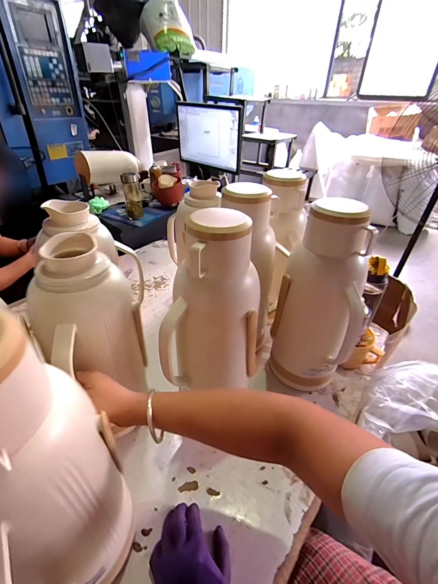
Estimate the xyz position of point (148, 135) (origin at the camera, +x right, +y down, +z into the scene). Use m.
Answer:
(-0.419, -0.932, 1.698)

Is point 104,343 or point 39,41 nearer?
point 104,343

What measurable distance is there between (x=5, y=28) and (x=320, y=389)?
188.4cm

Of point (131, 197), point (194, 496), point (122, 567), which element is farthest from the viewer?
point (131, 197)

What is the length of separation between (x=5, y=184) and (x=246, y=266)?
1.240m

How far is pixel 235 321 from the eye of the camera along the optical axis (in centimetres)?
46.4

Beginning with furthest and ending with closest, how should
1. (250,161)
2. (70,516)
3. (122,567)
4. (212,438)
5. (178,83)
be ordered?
(250,161) → (178,83) → (122,567) → (212,438) → (70,516)

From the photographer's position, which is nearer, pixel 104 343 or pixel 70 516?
pixel 70 516

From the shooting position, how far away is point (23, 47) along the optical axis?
131.8cm

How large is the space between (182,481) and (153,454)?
0.250ft

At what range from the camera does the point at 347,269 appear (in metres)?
0.499

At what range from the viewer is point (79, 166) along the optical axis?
1395mm

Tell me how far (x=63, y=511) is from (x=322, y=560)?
46.4cm

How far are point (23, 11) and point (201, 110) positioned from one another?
881 mm

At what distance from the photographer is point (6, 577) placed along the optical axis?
0.665ft

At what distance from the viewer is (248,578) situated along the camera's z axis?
0.404m

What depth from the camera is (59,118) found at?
5.125ft

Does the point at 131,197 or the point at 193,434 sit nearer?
the point at 193,434

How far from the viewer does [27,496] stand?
22.0 cm

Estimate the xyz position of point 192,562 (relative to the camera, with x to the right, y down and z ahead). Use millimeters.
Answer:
(-35, 367, 385)

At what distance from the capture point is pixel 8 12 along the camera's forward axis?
1233mm

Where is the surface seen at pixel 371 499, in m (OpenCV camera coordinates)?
(0.123, 0.168, 0.231)

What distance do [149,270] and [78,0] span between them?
1.946m
